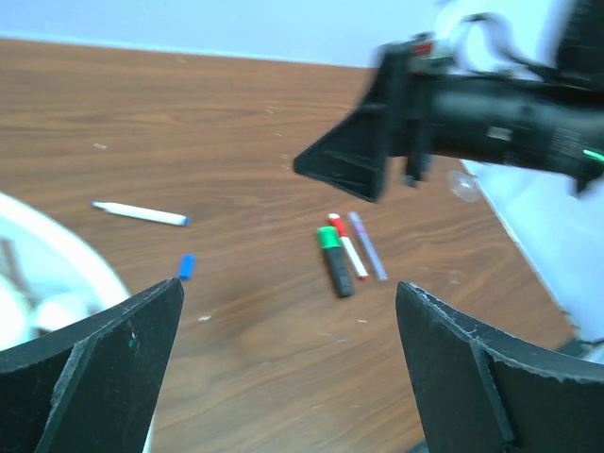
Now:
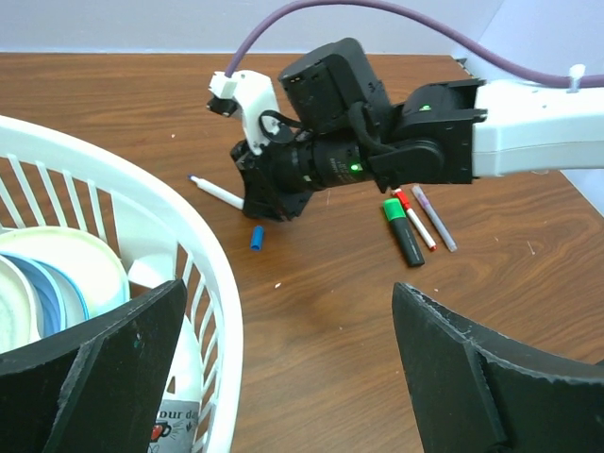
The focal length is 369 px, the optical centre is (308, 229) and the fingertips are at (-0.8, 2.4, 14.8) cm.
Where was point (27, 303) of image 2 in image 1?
out of view
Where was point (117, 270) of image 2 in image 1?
[20, 310]
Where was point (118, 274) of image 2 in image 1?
[22, 315]
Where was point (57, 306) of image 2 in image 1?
out of view
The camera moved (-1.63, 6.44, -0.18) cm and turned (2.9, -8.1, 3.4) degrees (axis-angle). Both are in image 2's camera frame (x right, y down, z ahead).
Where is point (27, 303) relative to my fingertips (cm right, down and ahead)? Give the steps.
Match in image 1: out of view, so can't triangulate
Estimated depth: about 27.8 cm
Right of the camera: about -21.4 cm
Down from the camera: about 5.6 cm
Offset = (right, down, depth) - fingertips = (-21.4, 5.6, 27.8) - (-0.8, 2.4, 14.8) = (-20.6, 3.2, 13.0) cm
Between the fingers? no
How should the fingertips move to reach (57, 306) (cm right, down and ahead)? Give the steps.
Match in image 1: out of view, so can't triangulate
Estimated depth: about 28.3 cm
Right of the camera: about -19.5 cm
Down from the camera: about 6.0 cm
Offset = (right, down, depth) - fingertips = (-19.5, 6.0, 28.3) - (-0.8, 2.4, 14.8) = (-18.7, 3.6, 13.5) cm
Between the fingers? no
